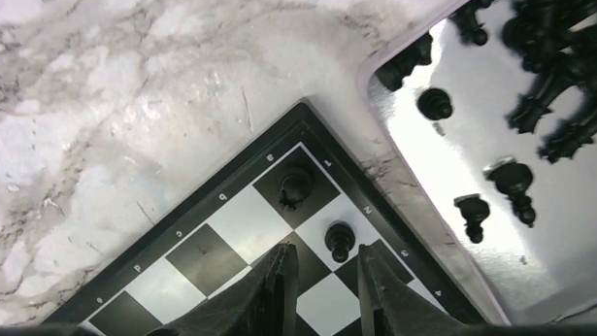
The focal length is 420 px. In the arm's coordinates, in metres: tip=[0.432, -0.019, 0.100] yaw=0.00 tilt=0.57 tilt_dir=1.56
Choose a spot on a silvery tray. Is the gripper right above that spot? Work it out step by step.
Silvery tray: pixel (549, 227)
Where the gripper would land: (330, 199)
Gap right in the image: about 0.122 m
Gap up in the image: about -0.023 m
Image right, in the arm's axes = (cos(yaw), sin(yaw)) = (cos(0.00), sin(0.00)) = (1.000, 0.000)
Image up, in the arm's axes = (-sin(yaw), cos(yaw)) = (0.000, 1.000)
Move = gap right * image right + gap up * image up = 0.122 * (1.000, 0.000) + (-0.023) * (0.000, 1.000) = (0.122, -0.023) m
Goal = tip + move = (0.432, -0.019) + (0.122, -0.023) = (0.554, -0.042) m
Length of the move = sqrt(0.122^2 + (-0.023)^2) = 0.124 m
Lined up (within 0.02 m)? 0.124 >= 0.02, so no
